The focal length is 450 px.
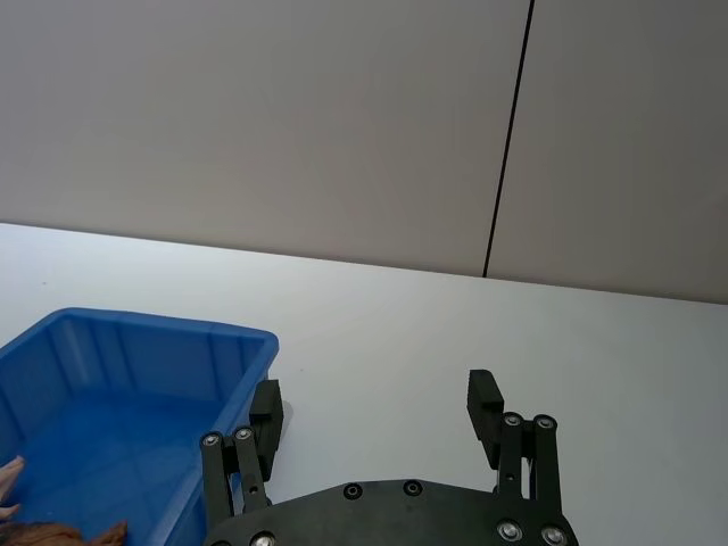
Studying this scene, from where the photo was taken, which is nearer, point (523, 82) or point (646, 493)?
point (646, 493)

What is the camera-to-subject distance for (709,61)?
42.4 centimetres

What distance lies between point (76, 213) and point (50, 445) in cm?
43.7

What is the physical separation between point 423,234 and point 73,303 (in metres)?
0.409

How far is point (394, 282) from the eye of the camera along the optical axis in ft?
1.801

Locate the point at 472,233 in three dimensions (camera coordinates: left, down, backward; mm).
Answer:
(-136, -49, -554)

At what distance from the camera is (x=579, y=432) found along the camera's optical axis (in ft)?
1.138

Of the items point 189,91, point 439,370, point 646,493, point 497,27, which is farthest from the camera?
point 189,91

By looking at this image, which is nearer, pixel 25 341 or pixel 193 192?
pixel 25 341

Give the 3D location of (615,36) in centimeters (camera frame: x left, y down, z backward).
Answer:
(-24.6, -23.0, -43.1)

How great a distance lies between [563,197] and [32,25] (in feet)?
2.143

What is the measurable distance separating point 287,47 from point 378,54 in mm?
102

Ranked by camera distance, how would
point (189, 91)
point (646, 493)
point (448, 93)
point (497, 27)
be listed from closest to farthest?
point (646, 493)
point (497, 27)
point (448, 93)
point (189, 91)

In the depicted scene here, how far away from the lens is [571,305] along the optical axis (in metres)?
0.514

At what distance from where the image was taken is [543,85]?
464 millimetres

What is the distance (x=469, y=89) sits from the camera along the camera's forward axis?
47.9cm

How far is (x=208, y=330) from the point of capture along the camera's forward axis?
33.0cm

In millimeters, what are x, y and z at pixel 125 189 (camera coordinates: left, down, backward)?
(324, -116, -611)

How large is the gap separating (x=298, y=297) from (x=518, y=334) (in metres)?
0.240

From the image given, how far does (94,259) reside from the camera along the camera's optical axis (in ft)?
1.873

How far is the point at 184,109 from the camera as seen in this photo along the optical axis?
1.784 feet

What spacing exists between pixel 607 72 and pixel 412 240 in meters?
0.275

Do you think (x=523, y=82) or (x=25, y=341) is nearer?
(x=25, y=341)
